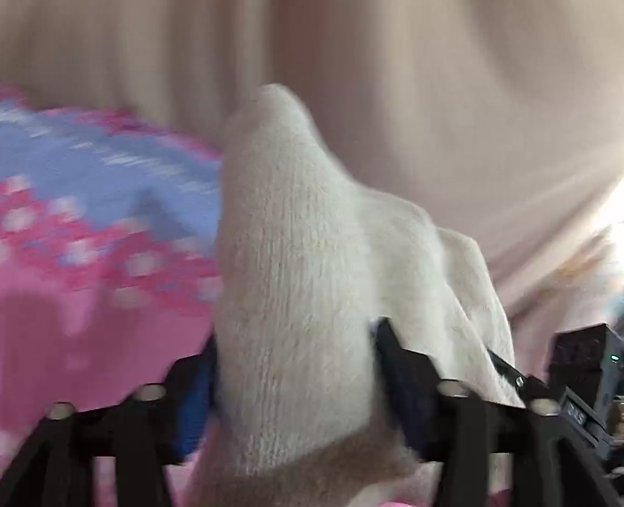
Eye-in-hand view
the tan curtain at <355, 28> or the cream knit garment at <301, 300> nearer camera: the cream knit garment
point <187, 66>–the tan curtain at <355, 28> distance: 27.6 cm
depth reading for point <278, 494>: 8.4 cm
point <350, 397> or point <187, 66> farther away: point <187, 66>
nearer of point <459, 484> and point <142, 74>: point <459, 484>
viewer distance to point <113, 43>: 37.9 cm
point <69, 169> depth (from camera): 38.9 cm
Distance (the cream knit garment at <301, 300>, point <69, 169>): 47.9 cm
